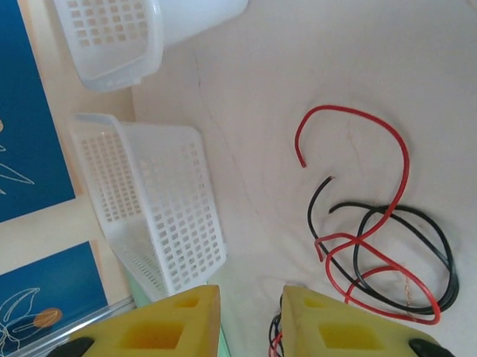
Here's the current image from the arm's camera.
1. Are my finger tips less than 29 centimetres off from the basket near <121, 18>? Answer yes or no.
no
